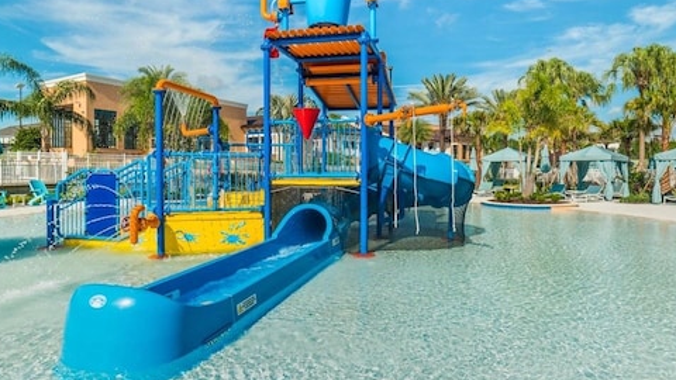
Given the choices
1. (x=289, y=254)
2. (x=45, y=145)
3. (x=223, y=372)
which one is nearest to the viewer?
(x=223, y=372)

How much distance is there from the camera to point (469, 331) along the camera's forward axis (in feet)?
20.2

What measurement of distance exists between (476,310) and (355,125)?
214 inches

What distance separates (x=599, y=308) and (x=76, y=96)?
138 ft

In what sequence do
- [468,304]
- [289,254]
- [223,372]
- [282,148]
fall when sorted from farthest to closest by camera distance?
[282,148]
[289,254]
[468,304]
[223,372]

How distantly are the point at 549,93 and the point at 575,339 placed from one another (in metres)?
23.0

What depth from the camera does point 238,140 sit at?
54.9 meters

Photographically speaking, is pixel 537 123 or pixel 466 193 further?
pixel 537 123

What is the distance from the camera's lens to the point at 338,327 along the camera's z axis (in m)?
6.24

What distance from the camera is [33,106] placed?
106ft

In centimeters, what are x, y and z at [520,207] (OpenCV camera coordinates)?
(806, 76, 2280)

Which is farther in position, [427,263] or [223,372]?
[427,263]

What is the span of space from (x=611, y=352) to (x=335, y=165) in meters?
7.45

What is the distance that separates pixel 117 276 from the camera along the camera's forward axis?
8820 millimetres

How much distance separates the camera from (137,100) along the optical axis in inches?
1422

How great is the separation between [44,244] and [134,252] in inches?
111

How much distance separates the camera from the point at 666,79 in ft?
104

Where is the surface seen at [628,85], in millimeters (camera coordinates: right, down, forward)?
(18613, -6739, 32779)

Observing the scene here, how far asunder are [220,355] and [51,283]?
466cm

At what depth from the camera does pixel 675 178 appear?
28.6 metres

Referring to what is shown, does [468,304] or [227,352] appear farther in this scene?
[468,304]

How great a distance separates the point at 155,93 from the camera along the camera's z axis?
32.5 ft

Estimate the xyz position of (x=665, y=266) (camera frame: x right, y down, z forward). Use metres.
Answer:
(6.38, 1.49, 10.16)
